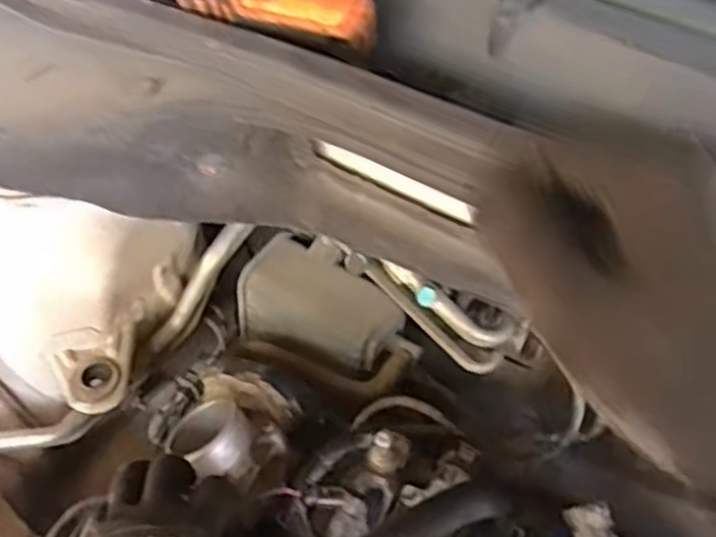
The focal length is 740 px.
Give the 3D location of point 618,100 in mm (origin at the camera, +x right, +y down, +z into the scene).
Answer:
(114, -76, 349)

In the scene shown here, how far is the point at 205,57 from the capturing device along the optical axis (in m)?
0.38

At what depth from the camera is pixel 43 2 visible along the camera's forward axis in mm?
433

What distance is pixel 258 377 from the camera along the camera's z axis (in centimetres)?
58.4

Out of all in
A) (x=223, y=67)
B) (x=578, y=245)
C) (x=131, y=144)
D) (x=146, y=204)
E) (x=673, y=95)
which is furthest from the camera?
(x=146, y=204)

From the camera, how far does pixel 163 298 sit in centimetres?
64.9

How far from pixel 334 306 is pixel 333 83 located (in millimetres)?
382

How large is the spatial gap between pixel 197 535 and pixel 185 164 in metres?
0.22

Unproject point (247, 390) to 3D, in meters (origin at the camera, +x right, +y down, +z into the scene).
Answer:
(-0.087, 0.095, 0.578)

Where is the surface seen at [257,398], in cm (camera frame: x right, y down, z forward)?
(-7.9, 10.1, 57.7)

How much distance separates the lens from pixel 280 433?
22.41 inches

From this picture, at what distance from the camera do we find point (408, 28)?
0.39 meters

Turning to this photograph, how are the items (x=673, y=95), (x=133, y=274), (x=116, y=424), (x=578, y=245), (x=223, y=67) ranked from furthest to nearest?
(x=116, y=424)
(x=133, y=274)
(x=223, y=67)
(x=673, y=95)
(x=578, y=245)

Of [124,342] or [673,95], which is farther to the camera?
[124,342]

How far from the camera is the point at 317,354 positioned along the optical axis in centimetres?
66.9

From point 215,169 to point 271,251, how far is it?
0.747 ft

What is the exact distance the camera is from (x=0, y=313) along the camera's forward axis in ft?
2.03

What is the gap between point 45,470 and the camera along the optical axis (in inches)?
26.95

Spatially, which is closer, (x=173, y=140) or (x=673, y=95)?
(x=673, y=95)

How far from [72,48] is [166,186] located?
10.4 cm

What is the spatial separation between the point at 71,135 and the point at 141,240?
188 mm

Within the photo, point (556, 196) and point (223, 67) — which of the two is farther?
point (223, 67)

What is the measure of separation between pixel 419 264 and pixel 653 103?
7.18 inches
